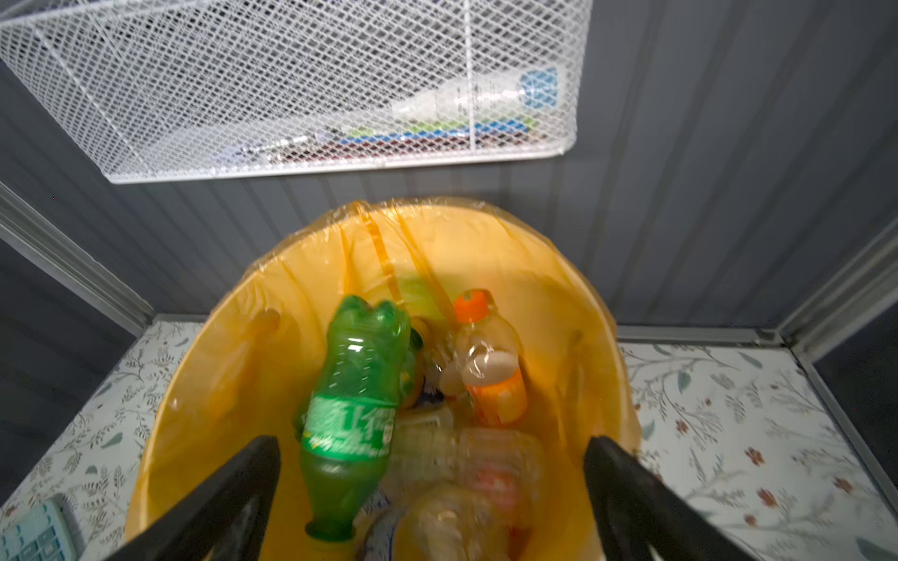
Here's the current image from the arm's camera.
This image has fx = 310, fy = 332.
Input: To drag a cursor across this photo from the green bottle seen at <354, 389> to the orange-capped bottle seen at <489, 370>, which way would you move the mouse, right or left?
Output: Right.
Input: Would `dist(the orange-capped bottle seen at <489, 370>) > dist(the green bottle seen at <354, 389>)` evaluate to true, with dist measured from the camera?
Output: Yes.
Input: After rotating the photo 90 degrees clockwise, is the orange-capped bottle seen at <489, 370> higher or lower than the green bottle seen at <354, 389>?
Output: Lower.
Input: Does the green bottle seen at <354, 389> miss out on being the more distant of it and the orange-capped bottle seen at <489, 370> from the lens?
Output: Yes.
